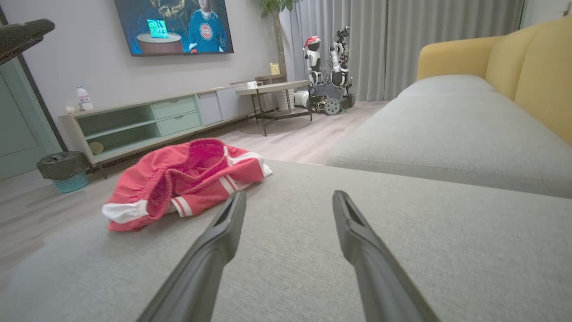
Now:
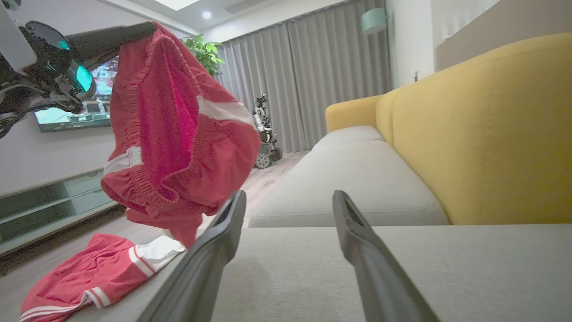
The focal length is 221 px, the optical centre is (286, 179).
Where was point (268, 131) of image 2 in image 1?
[344, 72]
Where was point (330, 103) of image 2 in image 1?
[428, 43]
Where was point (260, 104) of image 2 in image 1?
[340, 39]
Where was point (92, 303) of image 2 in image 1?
[175, 212]
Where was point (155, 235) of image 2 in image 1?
hidden
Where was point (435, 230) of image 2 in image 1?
out of view
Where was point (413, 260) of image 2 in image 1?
out of view
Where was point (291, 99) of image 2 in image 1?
[377, 35]
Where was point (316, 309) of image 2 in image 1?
[460, 282]
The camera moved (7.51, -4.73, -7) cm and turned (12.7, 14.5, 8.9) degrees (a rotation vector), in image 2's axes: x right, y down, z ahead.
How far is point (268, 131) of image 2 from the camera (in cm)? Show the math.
Same point in image 1: (344, 72)
Lens distortion: small
Corrected for the turn = (344, 72) rotated by (-12.7, -14.5, -8.9) degrees = (273, 127)
Parallax in x = 273 - 268 = 5 px, too small to triangulate
Depth by eye ≈ 306.6 cm
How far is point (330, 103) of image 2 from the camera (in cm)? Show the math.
Same point in image 1: (428, 43)
Lens distortion: small
Corrected for the turn = (428, 43) rotated by (-12.7, -14.5, -8.9) degrees = (335, 101)
Parallax in x = 335 - 330 = 5 px, too small to triangulate
Depth by eye ≈ 352.3 cm
